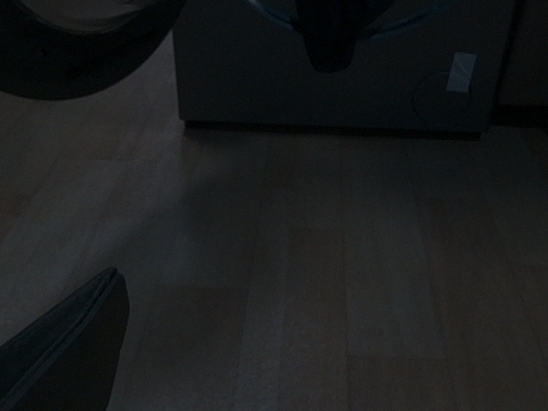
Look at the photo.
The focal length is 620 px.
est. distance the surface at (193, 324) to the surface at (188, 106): 496 mm
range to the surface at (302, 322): 834 mm
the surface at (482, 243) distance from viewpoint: 969 mm
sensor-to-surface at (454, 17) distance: 1022 mm
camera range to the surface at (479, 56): 1063 mm
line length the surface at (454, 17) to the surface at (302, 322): 581 mm
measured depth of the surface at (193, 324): 829 mm
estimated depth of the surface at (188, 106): 1181 mm
